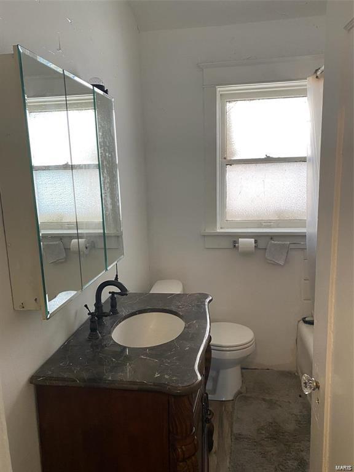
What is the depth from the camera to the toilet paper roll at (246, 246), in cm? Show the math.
Edge pixels: (237, 245), (255, 245)
Actual size parallel to the image plane ≈ 13.1 cm
Size in pixels = 255 - 237 = 18 px
Focal length ≈ 340 px
Distance from the camera = focal length × actual size / size in pixels = 340 × 13.1 / 18 = 247.4 cm
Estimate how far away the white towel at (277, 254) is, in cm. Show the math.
Edge pixels: (277, 241), (277, 264)
Actual size parallel to the image plane ≈ 17.5 cm
Size in pixels = 264 - 241 = 23 px
Distance from the camera = focal length × actual size / size in pixels = 340 × 17.5 / 23 = 258.7 cm
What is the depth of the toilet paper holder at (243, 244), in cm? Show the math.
Edge pixels: (232, 244), (257, 244)
Actual size parallel to the image plane ≈ 18.5 cm
Size in pixels = 257 - 232 = 25 px
Distance from the camera = focal length × actual size / size in pixels = 340 × 18.5 / 25 = 251.6 cm
